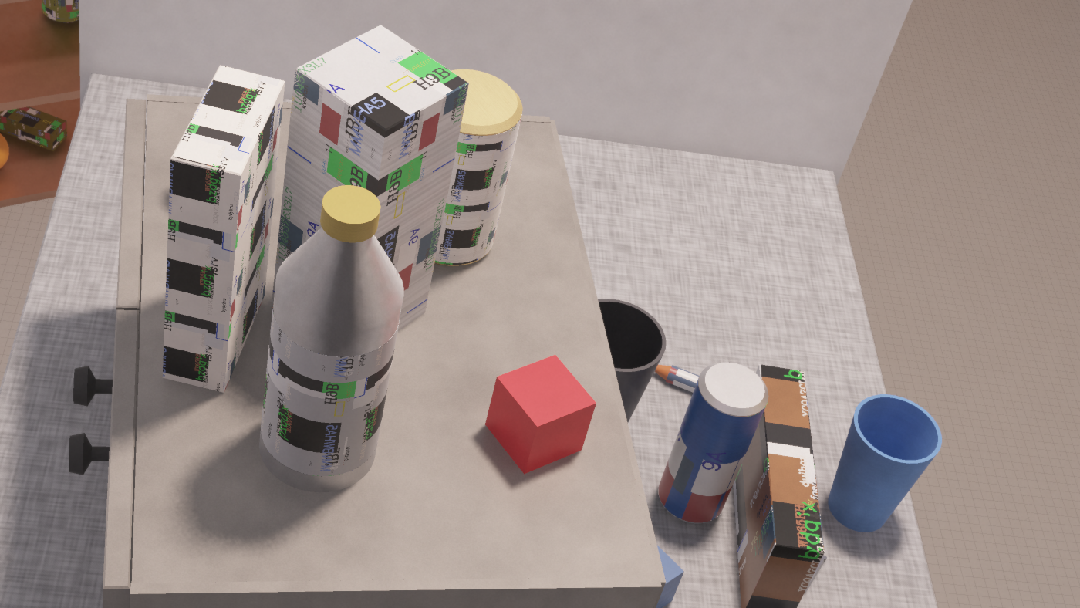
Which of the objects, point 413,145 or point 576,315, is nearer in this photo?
point 413,145

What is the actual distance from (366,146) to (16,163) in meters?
1.873

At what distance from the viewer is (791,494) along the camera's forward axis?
118.6 cm

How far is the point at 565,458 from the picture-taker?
1002mm

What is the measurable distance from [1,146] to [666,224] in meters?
1.439

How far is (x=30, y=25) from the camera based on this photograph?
2.577 m

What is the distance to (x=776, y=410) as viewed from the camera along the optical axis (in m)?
1.245

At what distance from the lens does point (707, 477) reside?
4.008 ft

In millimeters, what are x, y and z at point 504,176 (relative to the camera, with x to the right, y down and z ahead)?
(-23, -84, 1067)

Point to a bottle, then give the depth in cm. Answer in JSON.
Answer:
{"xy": [331, 349], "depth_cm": 86.5}

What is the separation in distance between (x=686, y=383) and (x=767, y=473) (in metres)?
0.173

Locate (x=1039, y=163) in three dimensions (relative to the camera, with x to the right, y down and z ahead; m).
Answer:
(0.975, -0.273, 3.184)

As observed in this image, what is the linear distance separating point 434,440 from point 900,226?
6.911 feet

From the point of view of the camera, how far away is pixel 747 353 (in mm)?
1413

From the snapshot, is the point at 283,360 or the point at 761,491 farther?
the point at 761,491

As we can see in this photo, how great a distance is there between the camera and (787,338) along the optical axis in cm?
143.6

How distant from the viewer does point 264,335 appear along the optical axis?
40.53 inches

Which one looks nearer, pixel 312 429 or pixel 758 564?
pixel 312 429
